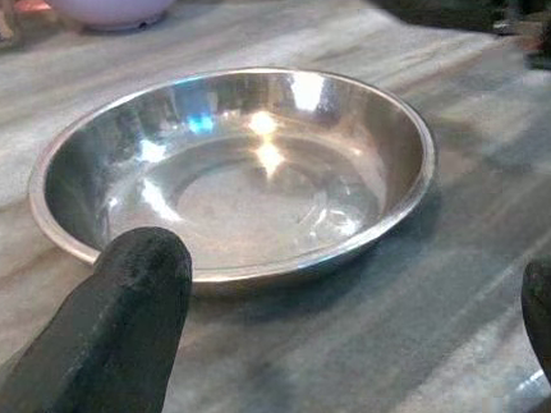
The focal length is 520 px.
please estimate depth for point x=335, y=349
In millimeters, please.
Answer:
159
distance point x=336, y=343 and point x=431, y=358
In millimeters, please.
Answer:
29
Distance of point x=322, y=262 from the lens? In millimeters, please.
Answer:
156
From where the camera stands, is point x=248, y=146 or point x=72, y=13 closer?
Answer:
point x=248, y=146
From where this photo was taken, how far away is point x=336, y=343? In millimeters, please.
Answer:
161
How far from the camera would you say point x=372, y=377 is? In millimeters, please.
Answer:
149
